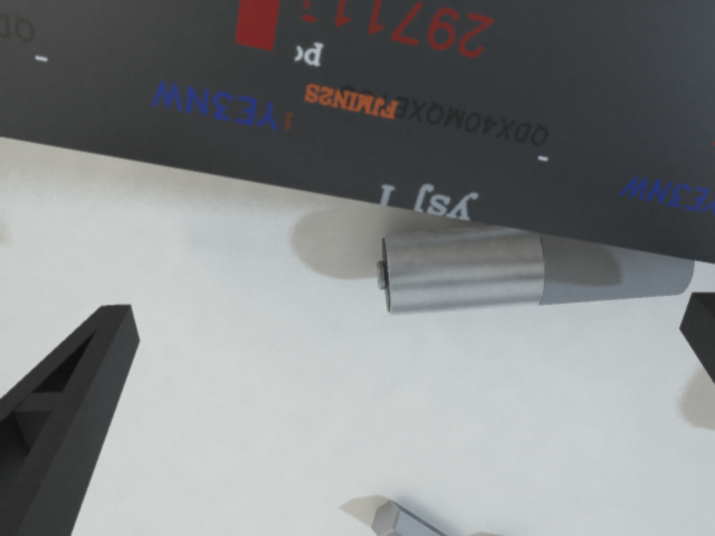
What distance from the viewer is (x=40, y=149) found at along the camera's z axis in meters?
0.101

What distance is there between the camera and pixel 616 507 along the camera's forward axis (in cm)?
16.3

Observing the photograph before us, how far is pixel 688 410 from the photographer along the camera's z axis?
5.64 inches

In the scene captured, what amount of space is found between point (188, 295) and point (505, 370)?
66 mm

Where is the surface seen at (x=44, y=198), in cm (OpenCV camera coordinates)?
(-5.2, -1.2, 10.6)

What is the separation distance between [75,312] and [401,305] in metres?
0.062

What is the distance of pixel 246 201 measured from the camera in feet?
0.354

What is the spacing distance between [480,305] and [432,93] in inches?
1.76

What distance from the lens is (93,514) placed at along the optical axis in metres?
0.154

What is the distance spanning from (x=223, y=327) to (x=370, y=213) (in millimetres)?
37

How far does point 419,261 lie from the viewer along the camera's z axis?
102 millimetres

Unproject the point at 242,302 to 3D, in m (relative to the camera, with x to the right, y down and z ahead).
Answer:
(-0.022, 0.006, 0.120)

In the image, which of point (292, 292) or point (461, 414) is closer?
point (292, 292)

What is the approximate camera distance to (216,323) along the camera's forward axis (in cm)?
12.2

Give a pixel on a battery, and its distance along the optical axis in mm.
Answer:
(515, 270), 102 mm

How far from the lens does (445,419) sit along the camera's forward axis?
0.141 metres

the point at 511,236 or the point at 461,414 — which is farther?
the point at 461,414

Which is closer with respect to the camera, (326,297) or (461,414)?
(326,297)
